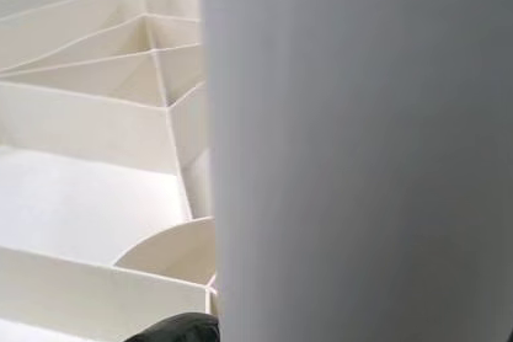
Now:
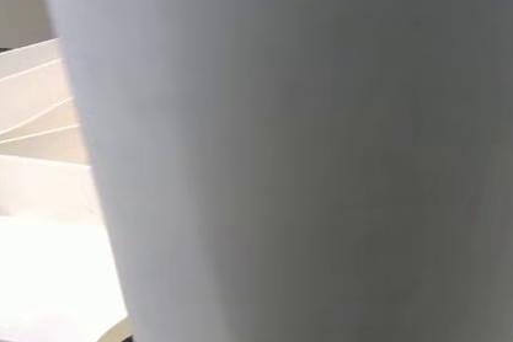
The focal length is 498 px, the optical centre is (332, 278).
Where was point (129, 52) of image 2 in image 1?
out of view
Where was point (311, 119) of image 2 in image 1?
out of view
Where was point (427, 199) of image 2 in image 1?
out of view
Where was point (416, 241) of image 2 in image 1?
out of view
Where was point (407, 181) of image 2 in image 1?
out of view
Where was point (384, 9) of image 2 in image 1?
out of view
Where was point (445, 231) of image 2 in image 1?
out of view
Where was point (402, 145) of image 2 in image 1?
out of view
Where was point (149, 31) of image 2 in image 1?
out of view
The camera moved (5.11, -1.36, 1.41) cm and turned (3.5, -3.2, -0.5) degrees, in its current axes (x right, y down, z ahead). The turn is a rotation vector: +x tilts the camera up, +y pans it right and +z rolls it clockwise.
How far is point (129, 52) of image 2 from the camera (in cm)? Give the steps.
In image 1: out of view, so can't triangulate
Depth ≈ 4.1 cm
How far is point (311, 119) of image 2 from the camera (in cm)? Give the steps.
In image 1: out of view, so can't triangulate
Depth ≈ 4.1 cm
